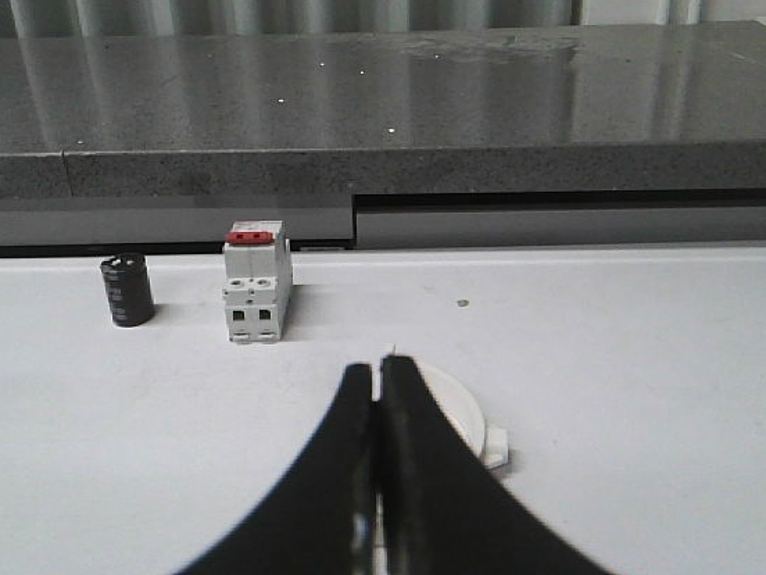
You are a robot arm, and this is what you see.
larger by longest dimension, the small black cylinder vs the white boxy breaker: The white boxy breaker.
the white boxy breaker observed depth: 459 mm.
